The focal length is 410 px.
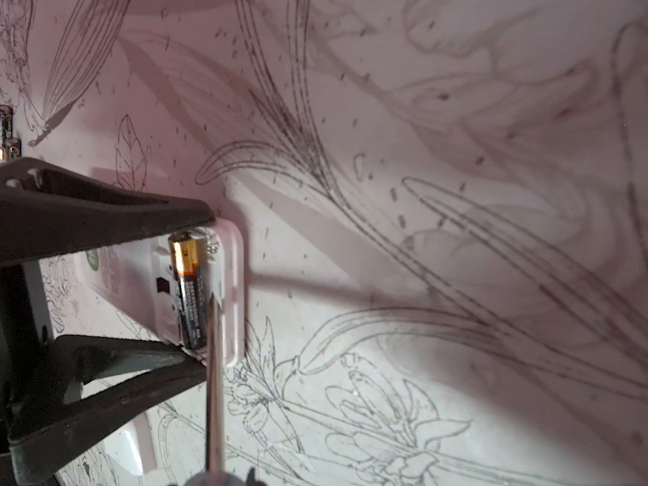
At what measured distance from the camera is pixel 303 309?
0.440 ft

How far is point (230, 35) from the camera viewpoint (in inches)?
5.27

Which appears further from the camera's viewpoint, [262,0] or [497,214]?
[262,0]

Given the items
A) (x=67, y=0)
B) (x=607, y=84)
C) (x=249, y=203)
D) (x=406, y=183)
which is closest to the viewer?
(x=607, y=84)

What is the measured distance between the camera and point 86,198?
0.140m

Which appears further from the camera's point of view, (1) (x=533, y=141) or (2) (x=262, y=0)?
(2) (x=262, y=0)

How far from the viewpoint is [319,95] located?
118 mm

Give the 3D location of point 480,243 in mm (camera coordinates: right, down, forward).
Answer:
(32, 1, 102)

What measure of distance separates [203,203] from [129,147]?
6.4cm

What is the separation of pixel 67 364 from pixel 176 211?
81 mm

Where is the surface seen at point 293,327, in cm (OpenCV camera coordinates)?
(-1.1, 2.6, 13.8)

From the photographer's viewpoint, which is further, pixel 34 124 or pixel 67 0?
pixel 34 124

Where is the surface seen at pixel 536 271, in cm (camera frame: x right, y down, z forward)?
(4.0, 0.6, 9.7)

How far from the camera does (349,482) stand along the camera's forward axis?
135 mm

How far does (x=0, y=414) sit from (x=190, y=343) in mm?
69

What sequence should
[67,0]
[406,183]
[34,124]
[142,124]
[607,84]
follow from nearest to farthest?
[607,84] < [406,183] < [142,124] < [67,0] < [34,124]

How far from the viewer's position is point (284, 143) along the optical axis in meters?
0.128

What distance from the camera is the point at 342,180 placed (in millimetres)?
119

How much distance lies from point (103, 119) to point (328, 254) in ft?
0.473

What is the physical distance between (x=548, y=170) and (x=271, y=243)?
0.075 metres

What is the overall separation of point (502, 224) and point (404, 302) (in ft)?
0.092

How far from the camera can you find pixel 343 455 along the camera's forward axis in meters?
0.135

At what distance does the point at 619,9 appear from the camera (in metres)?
0.085
